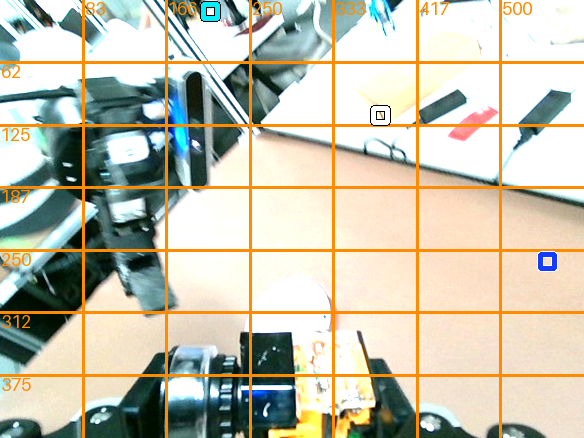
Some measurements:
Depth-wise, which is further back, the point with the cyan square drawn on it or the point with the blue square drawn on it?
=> The point with the cyan square drawn on it.
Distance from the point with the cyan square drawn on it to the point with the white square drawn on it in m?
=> Approx. 1.812 m.
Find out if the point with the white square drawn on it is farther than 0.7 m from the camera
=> Yep.
